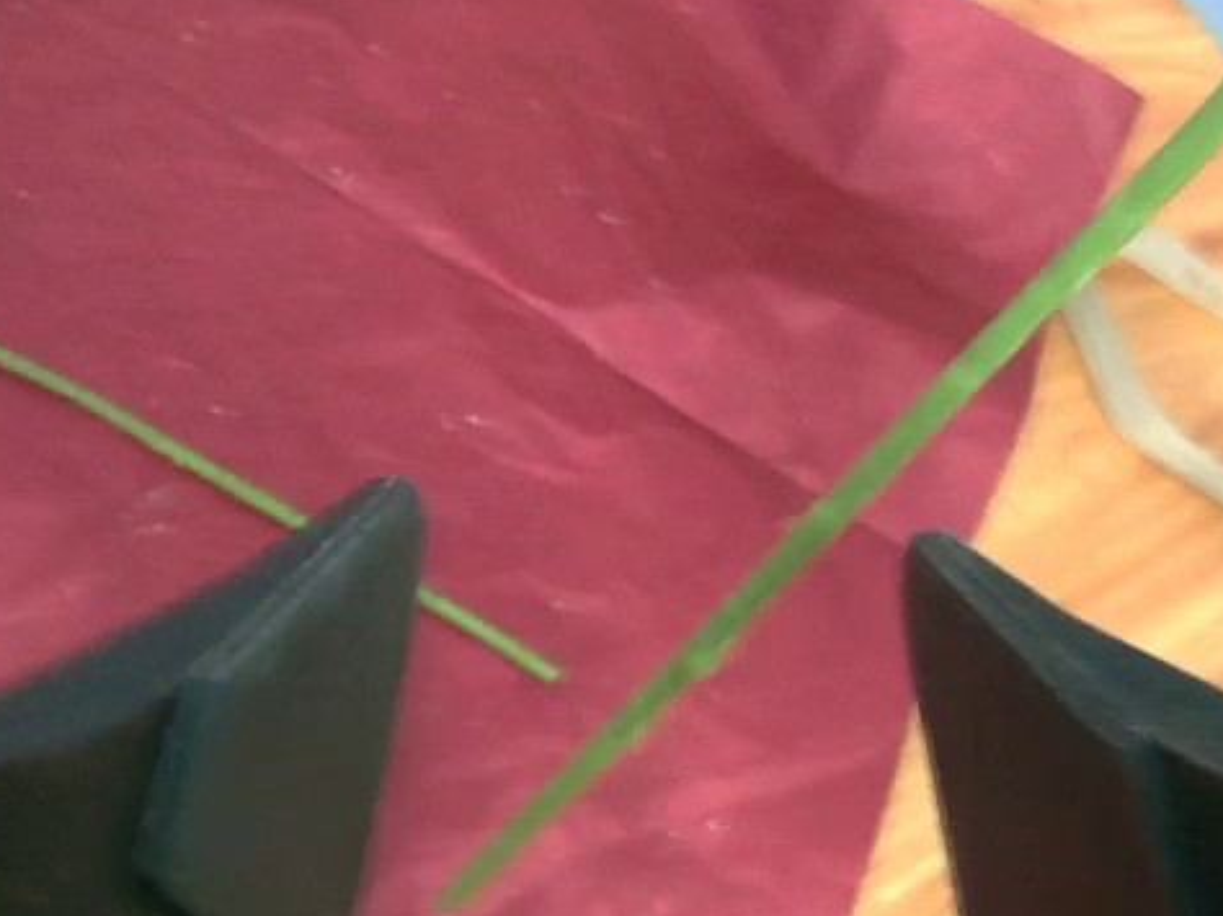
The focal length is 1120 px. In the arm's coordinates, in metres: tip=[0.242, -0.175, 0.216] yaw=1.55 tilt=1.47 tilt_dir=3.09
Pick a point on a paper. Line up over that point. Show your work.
Paper: pixel (499, 179)
Where the gripper would land: (427, 855)
Error right in the image ~ -0.009 m, ignoring height (the point only appears right of the landing spot because of the viewpoint)
Error up in the image ~ 0.250 m
Image right, in the arm's axes = (cos(yaw), sin(yaw)) = (cos(1.55), sin(1.55)) = (0.021, 1.000)
Image up, in the arm's axes = (-sin(yaw), cos(yaw)) = (-1.000, 0.021)
Move = error right * image right + error up * image up = -0.009 * (0.021, 1.000) + 0.250 * (-1.000, 0.021) = (-0.250, -0.004) m
Goal = tip + move = (0.242, -0.175) + (-0.250, -0.004) = (-0.008, -0.179) m
Distance to move = sqrt((-0.250)**2 + (-0.004)**2) = 0.250 m
Already lined up (within 0.02 m)? 0.250 >= 0.02, so no
